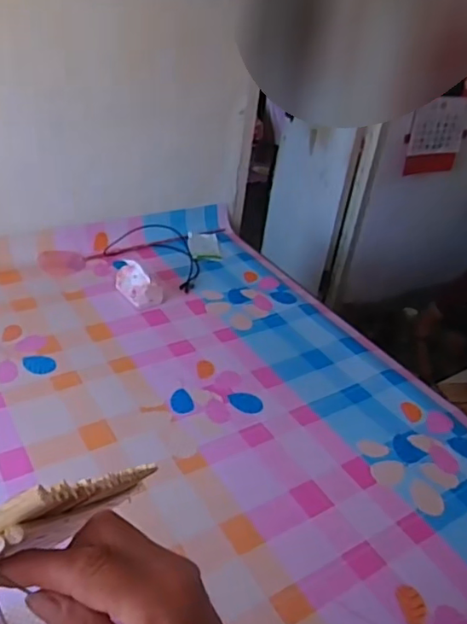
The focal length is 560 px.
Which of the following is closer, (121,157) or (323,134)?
(121,157)

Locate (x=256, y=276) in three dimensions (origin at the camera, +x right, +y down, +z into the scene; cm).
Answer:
(7.5, -11.4, 178.5)

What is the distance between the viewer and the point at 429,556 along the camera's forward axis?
98.5 cm

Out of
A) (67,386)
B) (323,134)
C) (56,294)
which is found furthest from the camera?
(323,134)

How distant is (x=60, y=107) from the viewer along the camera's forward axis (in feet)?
5.316

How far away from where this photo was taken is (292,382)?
141.0 cm

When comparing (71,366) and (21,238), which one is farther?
(21,238)

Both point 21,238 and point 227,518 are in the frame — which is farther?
point 21,238

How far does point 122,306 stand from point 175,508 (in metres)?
0.674

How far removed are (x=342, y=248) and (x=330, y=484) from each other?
56.66 inches

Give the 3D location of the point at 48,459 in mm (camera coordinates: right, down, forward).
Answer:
(-381, 303, 1141)

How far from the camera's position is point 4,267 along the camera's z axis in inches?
65.50

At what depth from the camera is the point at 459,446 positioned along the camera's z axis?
3.990 ft

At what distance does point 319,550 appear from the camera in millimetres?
1002

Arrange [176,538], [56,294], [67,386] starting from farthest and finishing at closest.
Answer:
[56,294] → [67,386] → [176,538]

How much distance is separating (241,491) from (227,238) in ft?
3.362

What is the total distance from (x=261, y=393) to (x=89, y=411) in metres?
0.409

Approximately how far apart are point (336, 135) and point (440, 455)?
1.484 meters

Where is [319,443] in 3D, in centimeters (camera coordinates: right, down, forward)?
(19.2, 29.4, 124.5)

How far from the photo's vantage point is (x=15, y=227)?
171.0 cm

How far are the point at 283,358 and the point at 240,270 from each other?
445mm

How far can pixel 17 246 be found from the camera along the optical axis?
1732 mm

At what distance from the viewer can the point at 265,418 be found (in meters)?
1.295
